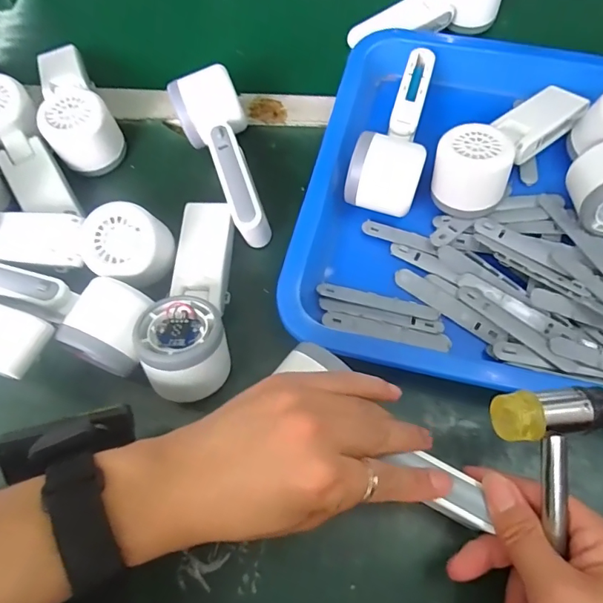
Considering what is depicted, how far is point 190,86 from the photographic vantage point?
0.401 metres

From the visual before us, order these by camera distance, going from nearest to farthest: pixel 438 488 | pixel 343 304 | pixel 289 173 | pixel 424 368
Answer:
pixel 438 488
pixel 424 368
pixel 343 304
pixel 289 173

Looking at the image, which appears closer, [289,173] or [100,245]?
[100,245]

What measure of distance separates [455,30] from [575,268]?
0.309 m

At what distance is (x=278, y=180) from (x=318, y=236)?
0.263 feet

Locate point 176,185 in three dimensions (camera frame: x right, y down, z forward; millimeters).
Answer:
(-123, -115, 464)

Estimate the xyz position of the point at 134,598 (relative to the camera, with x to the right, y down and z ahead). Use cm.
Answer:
(-10.4, 18.6, 29.2)

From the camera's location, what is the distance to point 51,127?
0.392 meters

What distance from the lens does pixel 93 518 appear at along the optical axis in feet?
0.713

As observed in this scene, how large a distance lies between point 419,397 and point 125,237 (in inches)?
9.65

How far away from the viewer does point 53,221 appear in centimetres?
35.9

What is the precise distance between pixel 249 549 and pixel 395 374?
0.154 m

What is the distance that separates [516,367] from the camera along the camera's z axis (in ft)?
1.068

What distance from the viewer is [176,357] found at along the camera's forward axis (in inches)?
11.53

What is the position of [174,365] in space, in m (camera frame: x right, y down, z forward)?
(-0.079, 0.040, 0.293)

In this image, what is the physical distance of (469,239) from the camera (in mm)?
374

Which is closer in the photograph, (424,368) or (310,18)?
(424,368)

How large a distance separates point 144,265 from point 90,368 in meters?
0.086

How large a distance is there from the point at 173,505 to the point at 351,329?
0.171m

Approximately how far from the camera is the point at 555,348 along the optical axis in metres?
0.323

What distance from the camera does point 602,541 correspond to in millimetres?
225

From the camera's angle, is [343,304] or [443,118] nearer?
[343,304]

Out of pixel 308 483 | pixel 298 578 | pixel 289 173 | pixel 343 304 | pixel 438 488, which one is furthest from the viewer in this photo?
pixel 289 173
